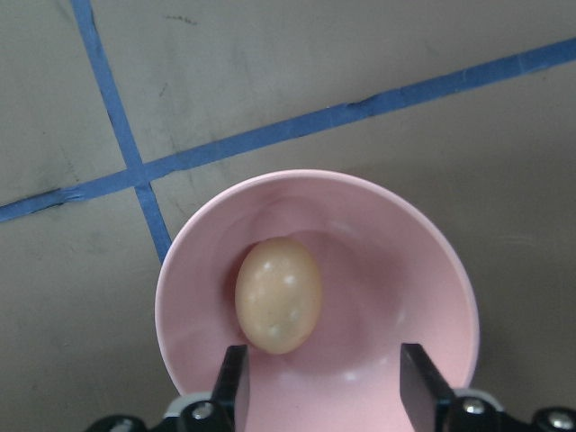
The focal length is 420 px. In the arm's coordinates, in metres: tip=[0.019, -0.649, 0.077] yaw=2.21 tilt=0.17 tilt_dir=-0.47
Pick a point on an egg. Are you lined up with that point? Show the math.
Egg: at (279, 283)
Where the gripper would land: (331, 304)
Error right in the image ~ -0.023 m
Error up in the image ~ 0.021 m
Image right, in the arm's axes = (cos(yaw), sin(yaw)) = (cos(2.21), sin(2.21)) = (-0.597, 0.803)
Image up, in the arm's axes = (-sin(yaw), cos(yaw)) = (-0.803, -0.597)
Move = error right * image right + error up * image up = -0.023 * (-0.597, 0.803) + 0.021 * (-0.803, -0.597) = (-0.003, -0.031) m
Target = tip + move = (0.019, -0.649) + (-0.003, -0.031) = (0.016, -0.680) m
Distance to move = sqrt((-0.003)**2 + (-0.031)**2) = 0.031 m
Lined up (within 0.02 m)? 0.031 >= 0.02, so no
